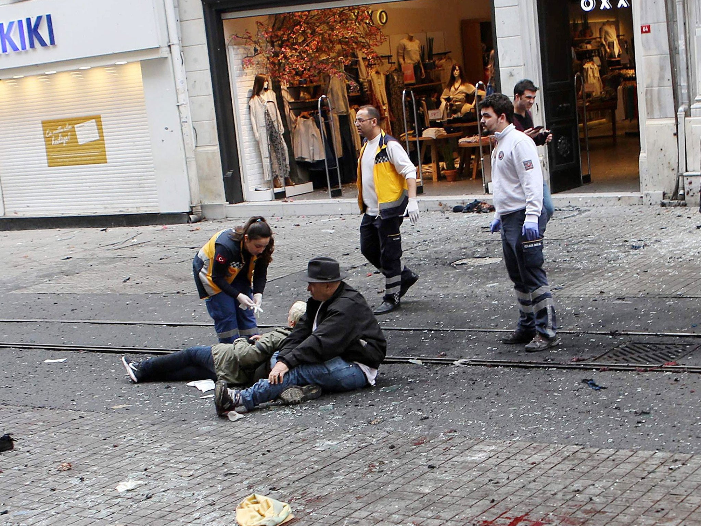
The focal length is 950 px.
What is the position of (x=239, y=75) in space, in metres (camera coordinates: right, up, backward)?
(-1.98, 3.33, -17.00)

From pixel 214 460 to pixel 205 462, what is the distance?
0.06 metres

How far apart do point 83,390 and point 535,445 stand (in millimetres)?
3835

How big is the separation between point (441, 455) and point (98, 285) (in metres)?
7.71

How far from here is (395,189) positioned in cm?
895

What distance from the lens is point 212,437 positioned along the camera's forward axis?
603cm

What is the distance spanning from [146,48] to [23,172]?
14.9 feet

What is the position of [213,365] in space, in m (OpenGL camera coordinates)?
(-1.02, -0.76, -7.11)

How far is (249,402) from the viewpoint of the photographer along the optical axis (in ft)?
21.2

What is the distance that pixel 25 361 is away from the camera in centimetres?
863

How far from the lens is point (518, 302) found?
24.8ft

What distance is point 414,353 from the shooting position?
7586 millimetres

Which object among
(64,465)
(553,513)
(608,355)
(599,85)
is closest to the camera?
(553,513)

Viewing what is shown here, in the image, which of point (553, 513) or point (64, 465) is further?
point (64, 465)

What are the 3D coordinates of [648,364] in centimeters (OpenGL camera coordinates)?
(205, -70, -656)

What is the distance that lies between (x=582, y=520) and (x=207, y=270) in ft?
12.5

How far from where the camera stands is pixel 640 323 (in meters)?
7.64

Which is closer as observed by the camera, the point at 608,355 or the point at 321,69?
the point at 608,355

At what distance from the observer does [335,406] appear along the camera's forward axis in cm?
641

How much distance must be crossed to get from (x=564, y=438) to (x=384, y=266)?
12.8ft

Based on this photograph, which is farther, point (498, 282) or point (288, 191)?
point (288, 191)

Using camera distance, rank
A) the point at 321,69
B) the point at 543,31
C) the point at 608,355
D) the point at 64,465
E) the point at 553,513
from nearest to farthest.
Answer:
1. the point at 553,513
2. the point at 64,465
3. the point at 608,355
4. the point at 543,31
5. the point at 321,69

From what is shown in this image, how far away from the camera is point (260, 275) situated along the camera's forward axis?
24.3 ft
